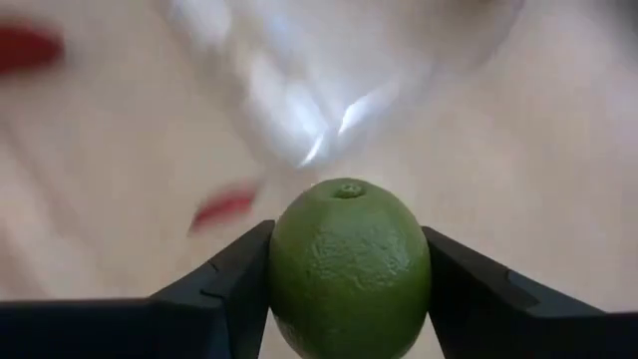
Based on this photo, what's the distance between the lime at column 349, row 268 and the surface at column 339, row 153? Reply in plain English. Estimated: 201 mm.
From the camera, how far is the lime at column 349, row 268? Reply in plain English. Depth: 76 mm.
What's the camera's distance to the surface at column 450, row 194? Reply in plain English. Looks like 272 mm.
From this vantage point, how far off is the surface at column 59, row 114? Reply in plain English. It's 265 mm away.
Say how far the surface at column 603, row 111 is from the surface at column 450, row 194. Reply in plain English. The distance is about 164 mm.
